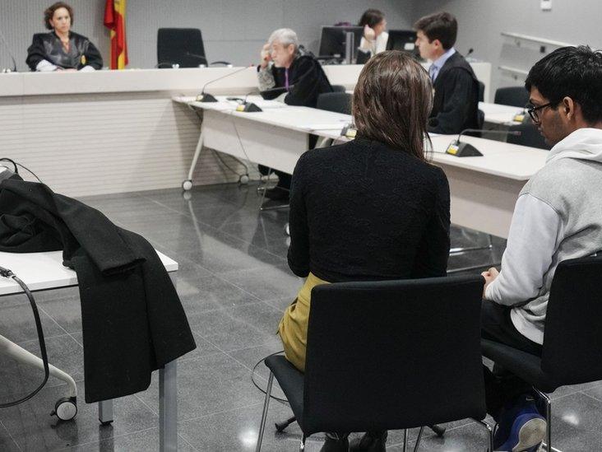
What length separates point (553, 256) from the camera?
2079 mm

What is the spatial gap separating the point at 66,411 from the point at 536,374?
4.99 ft

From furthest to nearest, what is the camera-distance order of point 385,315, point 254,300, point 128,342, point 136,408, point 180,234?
1. point 180,234
2. point 254,300
3. point 136,408
4. point 128,342
5. point 385,315

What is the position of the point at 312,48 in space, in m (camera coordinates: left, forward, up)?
(-0.14, 10.66, 2.21)

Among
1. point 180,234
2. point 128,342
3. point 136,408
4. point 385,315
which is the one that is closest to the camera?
point 385,315

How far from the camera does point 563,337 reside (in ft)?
6.65

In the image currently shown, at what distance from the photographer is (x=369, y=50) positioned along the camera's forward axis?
8.37 meters

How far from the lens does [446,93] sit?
192 inches

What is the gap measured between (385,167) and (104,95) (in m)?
4.69

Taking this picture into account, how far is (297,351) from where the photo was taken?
2036 mm

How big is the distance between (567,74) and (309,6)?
875 centimetres

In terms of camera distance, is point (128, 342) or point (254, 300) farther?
point (254, 300)

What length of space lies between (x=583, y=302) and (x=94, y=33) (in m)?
8.20

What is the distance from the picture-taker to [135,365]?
2.08 meters

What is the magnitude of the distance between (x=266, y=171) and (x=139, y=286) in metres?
4.83

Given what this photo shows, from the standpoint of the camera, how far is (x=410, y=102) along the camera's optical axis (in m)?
1.94

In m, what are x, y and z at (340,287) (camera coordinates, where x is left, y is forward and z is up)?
(-0.08, 1.67, -0.12)

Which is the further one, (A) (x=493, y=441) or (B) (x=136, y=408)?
(B) (x=136, y=408)

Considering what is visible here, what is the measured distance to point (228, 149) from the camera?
620 cm

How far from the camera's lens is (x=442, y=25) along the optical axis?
16.1 feet

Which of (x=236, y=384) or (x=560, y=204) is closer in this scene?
(x=560, y=204)

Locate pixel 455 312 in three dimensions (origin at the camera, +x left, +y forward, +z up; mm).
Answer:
(-320, 1765, -179)

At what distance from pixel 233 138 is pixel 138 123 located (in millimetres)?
792
